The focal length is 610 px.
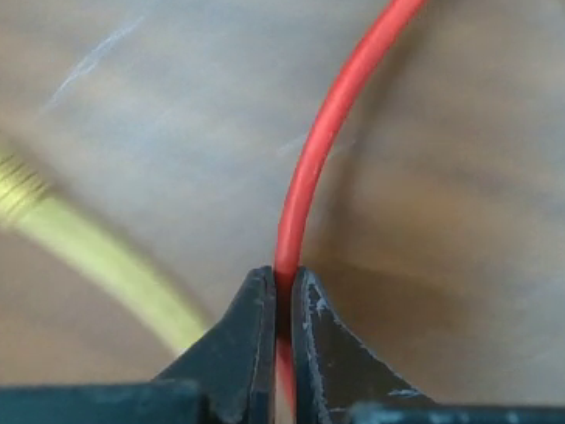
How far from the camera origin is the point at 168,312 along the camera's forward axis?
0.582 ft

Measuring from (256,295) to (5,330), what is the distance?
0.118 m

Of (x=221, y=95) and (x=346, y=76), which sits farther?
(x=221, y=95)

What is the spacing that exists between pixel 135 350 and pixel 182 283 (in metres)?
0.029

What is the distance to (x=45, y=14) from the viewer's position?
16.6 centimetres

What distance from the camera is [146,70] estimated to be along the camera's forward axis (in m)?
0.162

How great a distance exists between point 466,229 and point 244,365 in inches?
3.24

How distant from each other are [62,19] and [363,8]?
82 millimetres

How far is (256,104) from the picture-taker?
0.156 m

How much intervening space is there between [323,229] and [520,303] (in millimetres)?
52

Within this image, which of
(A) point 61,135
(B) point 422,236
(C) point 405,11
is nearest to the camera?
(C) point 405,11

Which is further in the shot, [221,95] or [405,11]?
[221,95]

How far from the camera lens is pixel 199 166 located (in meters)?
0.165

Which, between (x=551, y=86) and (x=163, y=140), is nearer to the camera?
(x=551, y=86)

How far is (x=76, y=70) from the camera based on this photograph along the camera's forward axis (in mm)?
168

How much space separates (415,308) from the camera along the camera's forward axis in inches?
6.24

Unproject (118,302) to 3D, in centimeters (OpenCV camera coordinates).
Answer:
(-4.9, 2.7, 18.4)

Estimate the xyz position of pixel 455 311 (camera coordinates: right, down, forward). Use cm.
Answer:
(4.4, 2.5, 15.5)

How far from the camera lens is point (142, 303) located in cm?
17.9

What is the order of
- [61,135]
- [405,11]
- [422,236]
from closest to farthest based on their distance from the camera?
[405,11], [422,236], [61,135]

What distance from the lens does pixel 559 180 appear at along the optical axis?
0.140 metres

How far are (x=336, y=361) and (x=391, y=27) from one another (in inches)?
2.93

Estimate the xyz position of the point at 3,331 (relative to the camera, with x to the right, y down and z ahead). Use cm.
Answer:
(-9.1, 3.9, 20.0)
